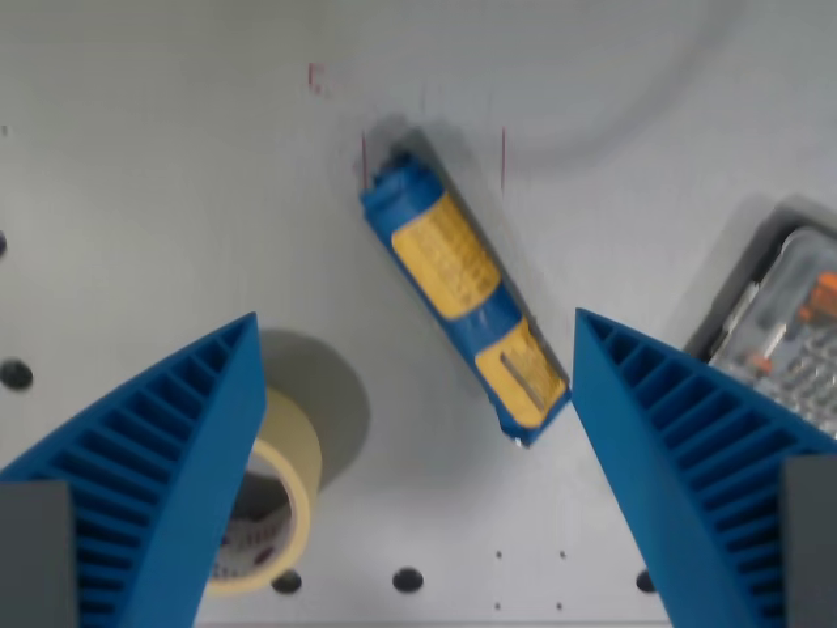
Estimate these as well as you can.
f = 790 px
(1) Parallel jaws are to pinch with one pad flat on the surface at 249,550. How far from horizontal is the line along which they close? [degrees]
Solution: about 0°
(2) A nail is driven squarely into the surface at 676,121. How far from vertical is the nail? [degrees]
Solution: about 0°
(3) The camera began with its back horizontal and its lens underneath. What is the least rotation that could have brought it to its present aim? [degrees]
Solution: about 21°
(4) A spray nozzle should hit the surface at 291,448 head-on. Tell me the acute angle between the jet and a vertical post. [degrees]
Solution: about 89°
